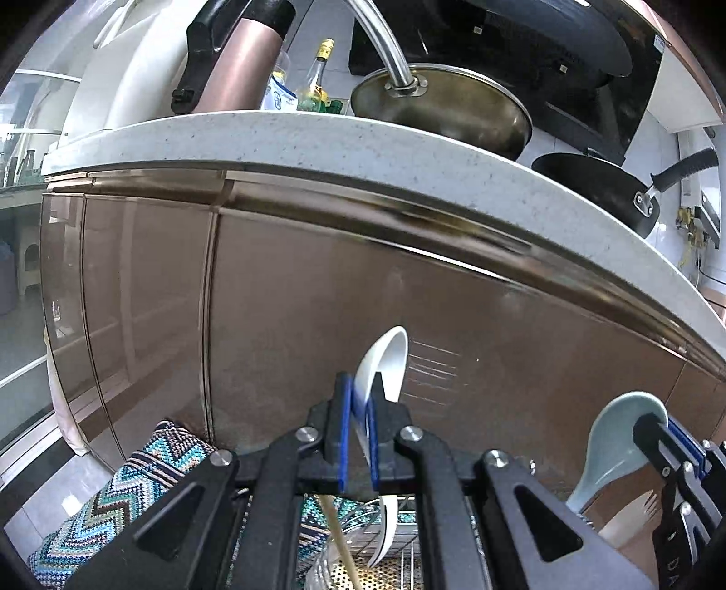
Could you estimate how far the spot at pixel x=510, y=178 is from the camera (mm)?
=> around 152 millimeters
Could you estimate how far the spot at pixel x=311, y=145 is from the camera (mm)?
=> around 164 millimeters
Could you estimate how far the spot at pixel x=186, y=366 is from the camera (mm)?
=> around 241 millimeters
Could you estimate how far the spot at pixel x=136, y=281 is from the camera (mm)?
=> around 224 millimeters
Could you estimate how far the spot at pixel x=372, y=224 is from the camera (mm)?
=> around 180 millimeters
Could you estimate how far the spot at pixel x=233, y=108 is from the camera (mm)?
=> around 251 millimeters
